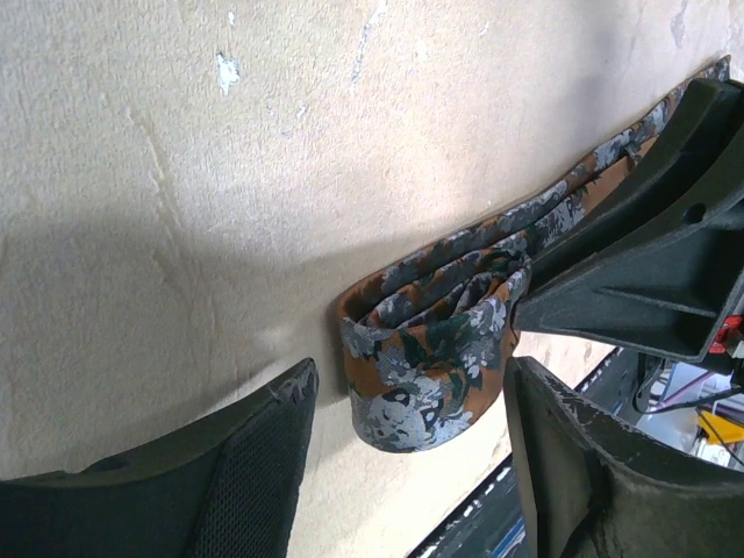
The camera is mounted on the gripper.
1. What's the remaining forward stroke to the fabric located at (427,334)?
Around 0.9 cm to go.
